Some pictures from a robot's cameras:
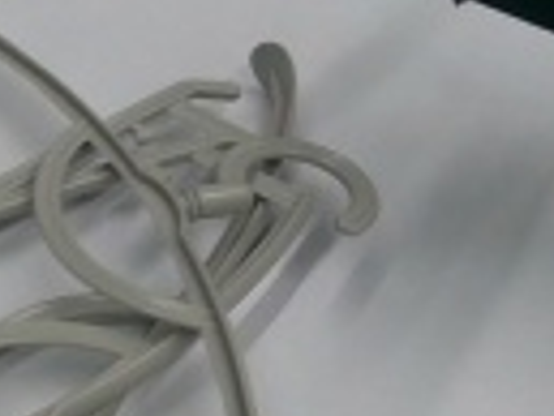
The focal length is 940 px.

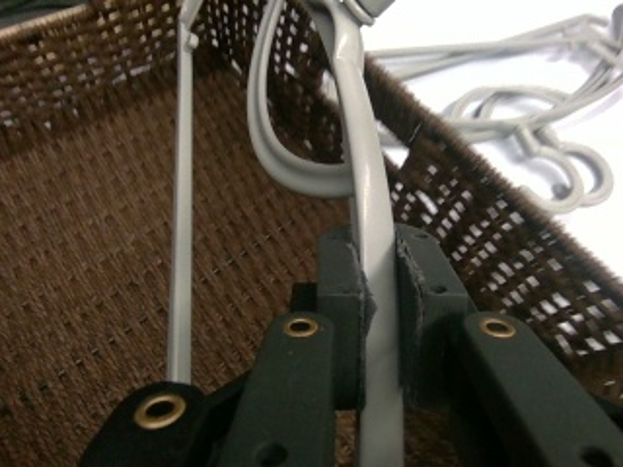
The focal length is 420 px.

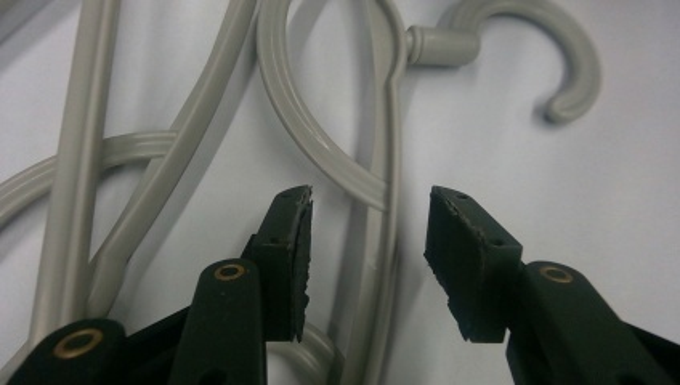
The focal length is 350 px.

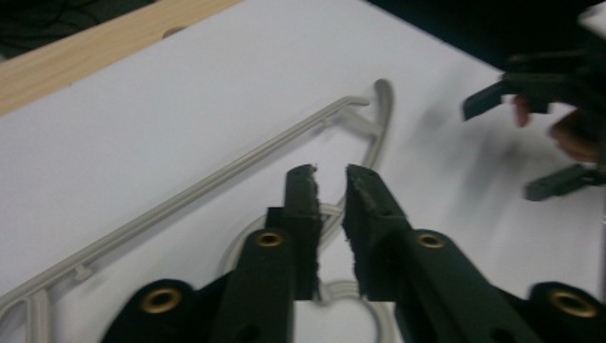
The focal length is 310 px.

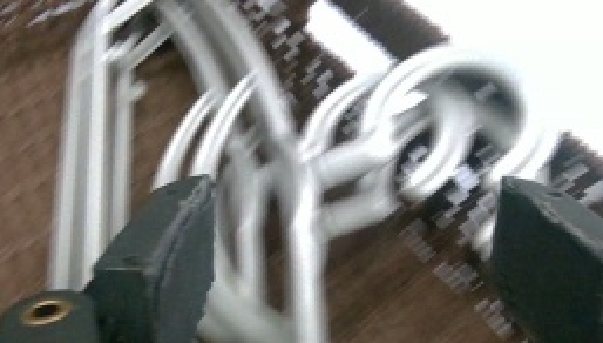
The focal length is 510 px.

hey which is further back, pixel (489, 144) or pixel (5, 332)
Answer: It's pixel (489, 144).
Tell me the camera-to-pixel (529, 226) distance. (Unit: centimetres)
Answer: 9.1 cm from the camera.
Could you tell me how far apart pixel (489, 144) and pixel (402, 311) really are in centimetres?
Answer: 9.7 cm
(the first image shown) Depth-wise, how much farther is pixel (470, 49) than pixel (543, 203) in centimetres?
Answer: Pixel (470, 49) sits 9.3 cm further back.
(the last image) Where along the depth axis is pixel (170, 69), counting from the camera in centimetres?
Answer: It's about 31.1 cm away.
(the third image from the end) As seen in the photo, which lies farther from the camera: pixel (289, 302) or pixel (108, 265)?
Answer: I'd go with pixel (108, 265).
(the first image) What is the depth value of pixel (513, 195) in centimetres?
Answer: About 45.0 cm from the camera.
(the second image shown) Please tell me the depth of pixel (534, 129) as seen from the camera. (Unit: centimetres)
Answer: Around 37.4 cm.
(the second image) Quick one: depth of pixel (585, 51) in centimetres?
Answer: I'd estimate 44.4 cm.
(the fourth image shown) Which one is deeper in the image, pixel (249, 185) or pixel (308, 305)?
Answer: Pixel (249, 185) lies farther out.
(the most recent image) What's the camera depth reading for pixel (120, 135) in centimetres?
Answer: I'd estimate 28.0 cm.
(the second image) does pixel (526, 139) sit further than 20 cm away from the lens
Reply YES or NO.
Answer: YES
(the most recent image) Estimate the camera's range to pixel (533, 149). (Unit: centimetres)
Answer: Estimated at 16.6 cm.
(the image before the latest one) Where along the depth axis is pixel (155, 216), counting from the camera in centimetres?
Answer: 24.0 cm or so.
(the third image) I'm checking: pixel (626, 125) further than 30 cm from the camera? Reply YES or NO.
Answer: NO
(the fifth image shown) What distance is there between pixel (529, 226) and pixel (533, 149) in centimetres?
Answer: Around 8.5 cm, point to point.
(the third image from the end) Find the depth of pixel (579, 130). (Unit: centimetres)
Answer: Approximately 13.7 cm.
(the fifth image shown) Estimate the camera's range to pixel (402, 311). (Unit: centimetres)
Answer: 24.9 cm from the camera.
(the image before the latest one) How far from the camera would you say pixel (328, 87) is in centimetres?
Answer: Depth: 36.2 cm.
